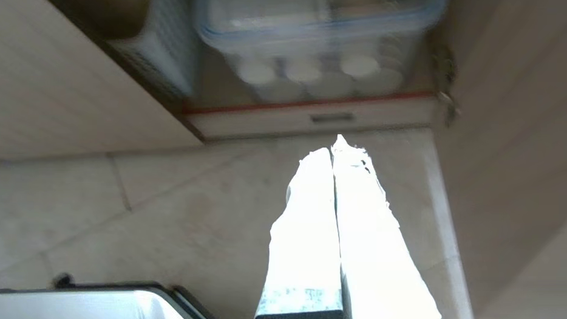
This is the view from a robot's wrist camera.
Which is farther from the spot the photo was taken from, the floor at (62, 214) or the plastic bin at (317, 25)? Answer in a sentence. Comparing the plastic bin at (317, 25) and the floor at (62, 214), the more distant object is the floor.
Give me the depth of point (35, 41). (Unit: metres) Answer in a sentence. From the lens, point (35, 41) is about 0.406 m away.
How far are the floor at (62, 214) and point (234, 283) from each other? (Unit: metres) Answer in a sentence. Between the floor at (62, 214) and point (234, 283), the distance is 0.386 m.
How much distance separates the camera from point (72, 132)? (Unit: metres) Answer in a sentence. Seen from the camera, point (72, 132) lies at a depth of 0.662 m.
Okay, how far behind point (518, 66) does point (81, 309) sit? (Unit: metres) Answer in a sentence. The extra depth of point (81, 309) over point (518, 66) is 0.128 m.
